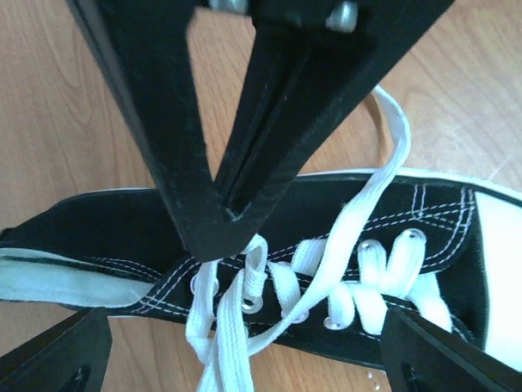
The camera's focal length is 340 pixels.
**How far laterally do the gripper fingers have to travel to be aligned with the shoe in cm? Reply in plain English.**
Centering the tool tip on the shoe calls for a sideways translation of 3.5 cm to the right.

**In the wrist camera's image, what's the vertical gap between the shoe and the gripper's pointing direction in cm? Reply in plain English.**
Viewed through the wrist-mounted camera, the shoe is displaced vertically from the gripper's boresight by 1.4 cm up.

**How far must you still advance to be level with the shoe in cm? Reply in plain English.**
The forward distance from the fingertips along the approach axis to the shoe is 3.2 cm.

